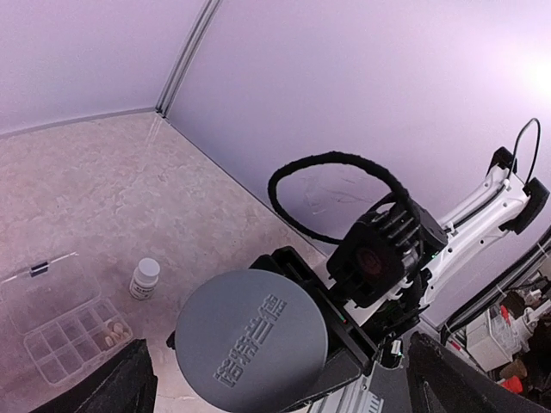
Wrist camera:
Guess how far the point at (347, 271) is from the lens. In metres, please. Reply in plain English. The estimated depth of the point at (347, 271) from the camera is 0.156 meters.
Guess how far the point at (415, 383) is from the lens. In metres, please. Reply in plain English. The estimated depth of the point at (415, 383) from the camera is 0.084 meters.
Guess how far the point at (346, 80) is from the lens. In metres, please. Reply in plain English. The estimated depth of the point at (346, 80) from the camera is 0.625 meters.
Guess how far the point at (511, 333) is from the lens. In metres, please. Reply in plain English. The estimated depth of the point at (511, 333) from the camera is 0.644 meters.
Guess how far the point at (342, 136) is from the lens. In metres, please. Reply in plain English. The estimated depth of the point at (342, 136) from the camera is 0.672 meters.
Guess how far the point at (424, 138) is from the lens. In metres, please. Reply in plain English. The estimated depth of the point at (424, 138) from the camera is 0.594 meters.
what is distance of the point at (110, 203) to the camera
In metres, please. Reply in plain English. In camera coordinates, the point at (110, 203) has a depth of 0.465 meters.
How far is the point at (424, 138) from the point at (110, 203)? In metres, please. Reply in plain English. Straight-line distance, the point at (424, 138) to the point at (110, 203): 0.632 meters.
